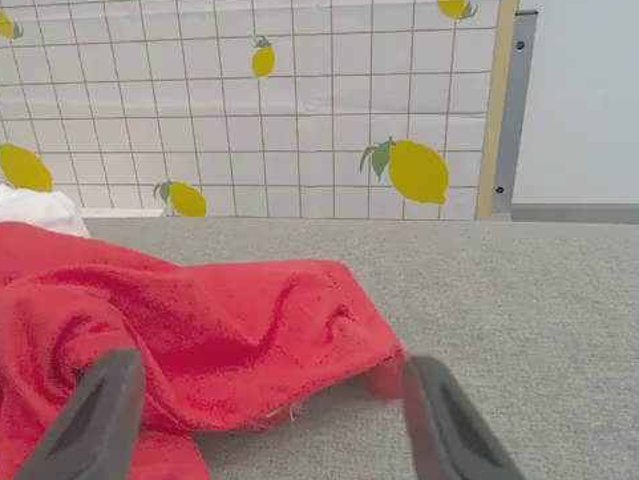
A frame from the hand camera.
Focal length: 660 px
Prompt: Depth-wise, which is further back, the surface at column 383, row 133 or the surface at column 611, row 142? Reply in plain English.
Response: The more distant is the surface at column 611, row 142.

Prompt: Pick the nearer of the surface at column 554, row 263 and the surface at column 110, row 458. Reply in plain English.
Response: That's the surface at column 110, row 458.

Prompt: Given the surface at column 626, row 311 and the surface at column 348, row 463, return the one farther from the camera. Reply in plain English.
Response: The more distant is the surface at column 626, row 311.

